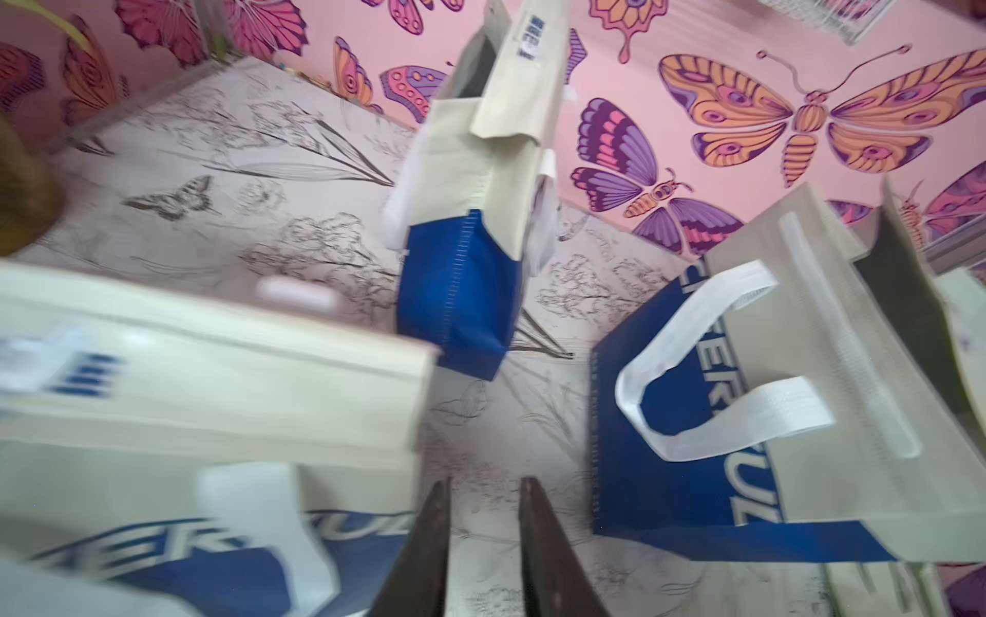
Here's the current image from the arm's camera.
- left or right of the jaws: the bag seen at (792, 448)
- Right.
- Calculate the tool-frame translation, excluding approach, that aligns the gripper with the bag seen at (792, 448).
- 6.9 inches to the right; 2.7 inches down.
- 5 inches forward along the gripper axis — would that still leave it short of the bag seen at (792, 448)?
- No.
